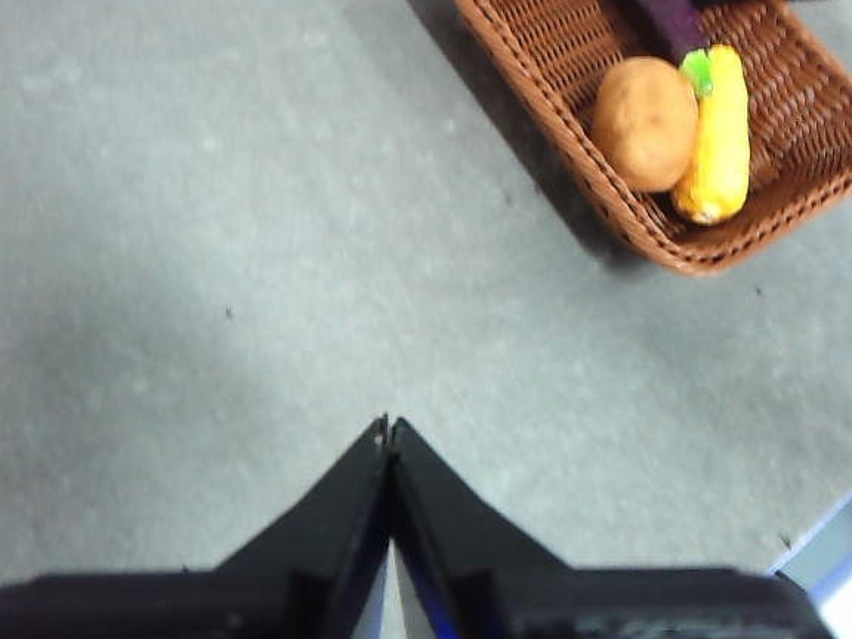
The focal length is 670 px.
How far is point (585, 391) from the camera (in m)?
0.379
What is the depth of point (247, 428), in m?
0.322
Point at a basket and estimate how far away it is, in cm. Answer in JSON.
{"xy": [542, 8], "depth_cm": 45.1}
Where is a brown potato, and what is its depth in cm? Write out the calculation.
Position in the image: (647, 102)
Edges: (634, 188), (656, 58)
Size in pixels = √((656 − 634)² + (188 − 58)²) = 132 px
True size ≈ 7.7 cm
Distance = focal length × true size ÷ size in pixels = 670 × 7.7 ÷ 132 = 39.1 cm
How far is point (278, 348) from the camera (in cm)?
34.4
